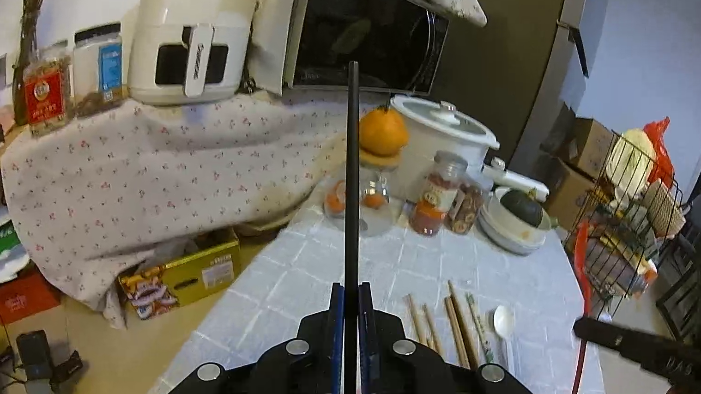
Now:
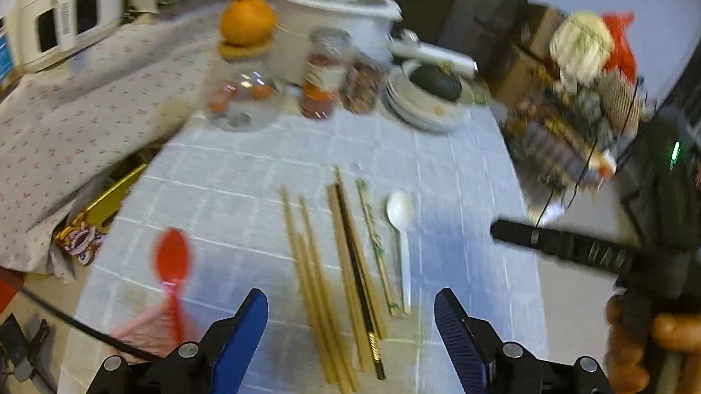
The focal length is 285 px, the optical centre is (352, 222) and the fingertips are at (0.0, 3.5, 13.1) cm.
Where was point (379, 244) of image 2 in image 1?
[489, 350]
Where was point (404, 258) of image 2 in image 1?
[508, 361]
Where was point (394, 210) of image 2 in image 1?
[498, 322]
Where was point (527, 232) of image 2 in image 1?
[613, 335]
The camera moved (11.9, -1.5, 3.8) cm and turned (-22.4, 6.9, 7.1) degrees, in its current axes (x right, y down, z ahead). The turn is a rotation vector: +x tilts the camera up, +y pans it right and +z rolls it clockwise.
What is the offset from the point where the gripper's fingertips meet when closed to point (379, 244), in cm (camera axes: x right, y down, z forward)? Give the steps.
In image 1: (489, 350)
Lens distortion: too large to triangulate
Depth by eye ≈ 34.3 cm
Right of the camera = (x - centre x) × depth / focal length = (379 - 352) × 34.3 / 285 = 3.2 cm
Down from the camera = (y - centre y) × depth / focal length = (244 - 222) × 34.3 / 285 = 2.6 cm
From the fingertips = (right, down, depth) - fingertips = (3.2, 2.6, 34.3) - (0.0, 3.5, 13.1) = (3.2, -0.9, 21.2) cm
Would closing now pinch that exact spot? no
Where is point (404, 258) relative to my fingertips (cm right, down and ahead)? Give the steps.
In image 1: (508, 361)
Lens distortion: too large to triangulate
Depth by eye ≈ 33.4 cm
Right of the camera ≈ 6.2 cm
Down from the camera ≈ 4.4 cm
From the fingertips = (right, down, depth) - fingertips = (6.2, 4.4, 33.4) - (0.0, 3.5, 13.1) = (6.2, 0.9, 20.3) cm
Would closing now pinch that exact spot? no
